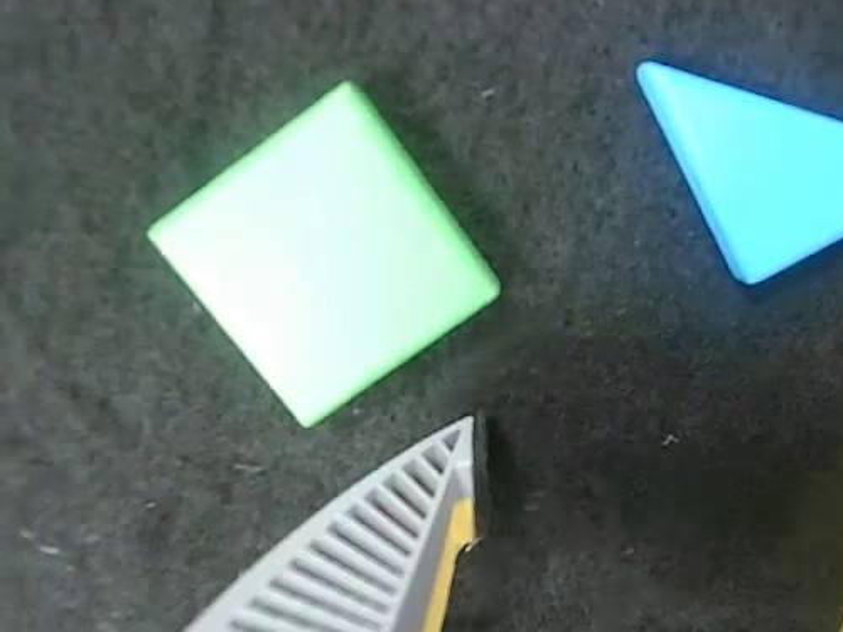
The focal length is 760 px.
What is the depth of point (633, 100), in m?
0.11
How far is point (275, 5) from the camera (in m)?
0.11
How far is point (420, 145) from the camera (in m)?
0.11
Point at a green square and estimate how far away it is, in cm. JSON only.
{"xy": [322, 253], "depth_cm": 10.6}
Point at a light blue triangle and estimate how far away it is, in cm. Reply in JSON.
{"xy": [784, 167], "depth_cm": 10.5}
